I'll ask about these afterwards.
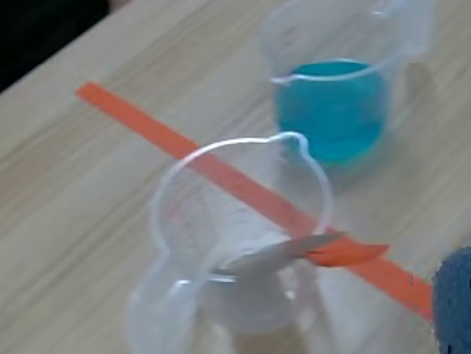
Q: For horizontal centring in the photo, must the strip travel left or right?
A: left
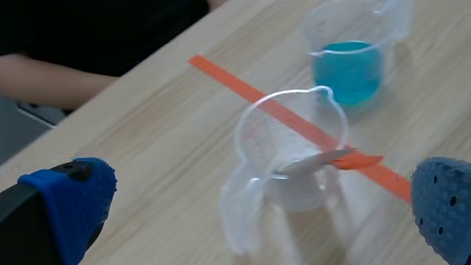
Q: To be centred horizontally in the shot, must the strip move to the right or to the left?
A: left
